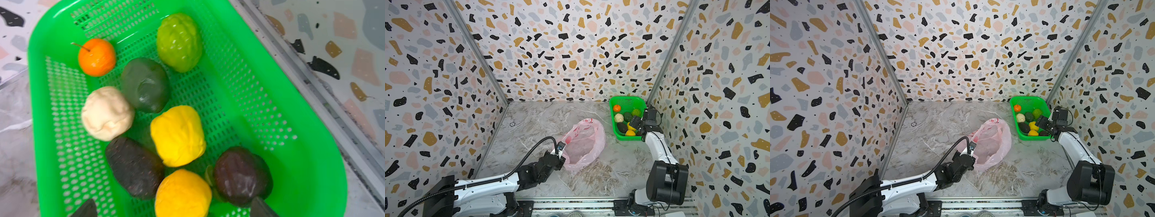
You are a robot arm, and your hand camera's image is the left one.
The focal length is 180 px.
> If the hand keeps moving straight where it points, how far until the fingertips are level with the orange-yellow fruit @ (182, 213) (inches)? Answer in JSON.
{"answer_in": 2.2}
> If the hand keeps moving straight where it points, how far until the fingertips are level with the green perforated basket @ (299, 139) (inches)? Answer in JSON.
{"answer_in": 2.6}
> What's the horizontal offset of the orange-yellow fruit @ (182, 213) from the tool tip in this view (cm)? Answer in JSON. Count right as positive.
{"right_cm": 1.0}
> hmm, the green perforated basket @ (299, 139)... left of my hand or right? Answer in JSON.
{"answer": "right"}
